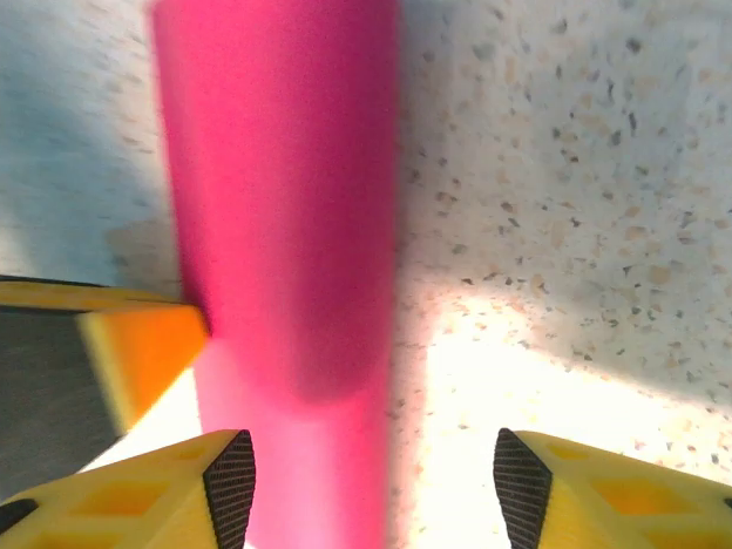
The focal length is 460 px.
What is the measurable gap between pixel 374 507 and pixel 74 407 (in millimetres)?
90

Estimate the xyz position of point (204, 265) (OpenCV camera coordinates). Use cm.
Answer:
(-4.9, -0.3, 13.9)

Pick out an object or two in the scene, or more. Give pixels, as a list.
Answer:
- strip [286, 230]

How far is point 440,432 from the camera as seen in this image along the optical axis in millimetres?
130

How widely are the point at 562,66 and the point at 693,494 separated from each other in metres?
0.078

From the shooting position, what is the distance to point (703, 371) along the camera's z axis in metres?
0.097

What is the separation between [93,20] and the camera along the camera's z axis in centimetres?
13.5

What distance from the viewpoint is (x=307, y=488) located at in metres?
0.138

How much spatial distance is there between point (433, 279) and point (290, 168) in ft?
0.145

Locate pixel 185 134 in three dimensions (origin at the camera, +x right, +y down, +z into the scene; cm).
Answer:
(-4.9, -3.8, 12.4)

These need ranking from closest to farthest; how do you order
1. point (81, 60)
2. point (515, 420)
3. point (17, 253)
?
point (515, 420) → point (81, 60) → point (17, 253)

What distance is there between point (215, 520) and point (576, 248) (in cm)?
8.8

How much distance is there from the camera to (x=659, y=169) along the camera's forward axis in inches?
3.51

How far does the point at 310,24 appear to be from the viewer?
9.2 centimetres

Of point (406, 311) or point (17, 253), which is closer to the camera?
point (406, 311)

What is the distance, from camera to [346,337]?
12.0cm

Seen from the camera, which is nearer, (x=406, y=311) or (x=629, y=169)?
(x=629, y=169)

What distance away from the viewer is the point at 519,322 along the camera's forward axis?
110 millimetres
